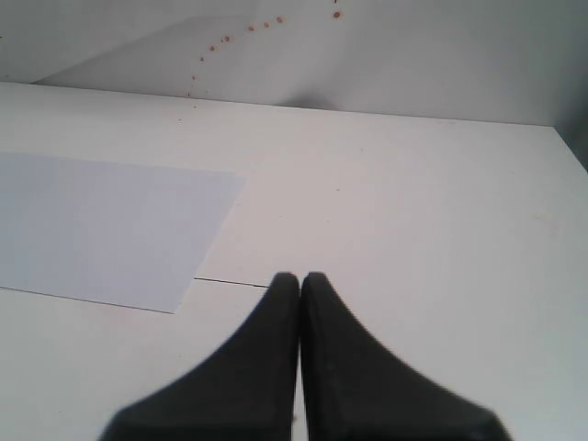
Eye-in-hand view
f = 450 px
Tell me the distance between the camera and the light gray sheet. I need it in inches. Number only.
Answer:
16.7
